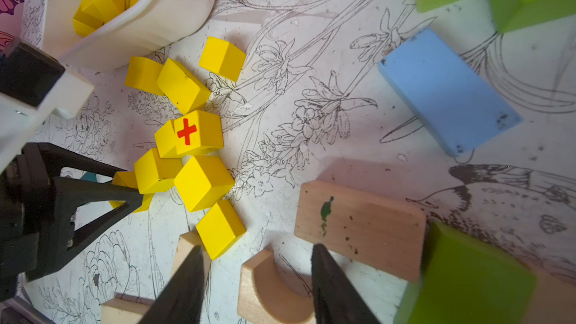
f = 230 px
### distance left right from fingers to the tan arch at pixel 274,302?
Measured left/right from the fingertips, the tan arch at pixel 274,302 sits 0.4 in right.

### how far in front of the tool tip is the tan arch at pixel 274,302, along the approach
The axial distance from the jaws to the tan arch at pixel 274,302 is 0.8 in.

### What is the vertical displacement of the tan arch at pixel 274,302 from the gripper axis in the gripper's own frame?
The up/down offset of the tan arch at pixel 274,302 from the tool axis, in the gripper's own frame, is 2.6 in down.

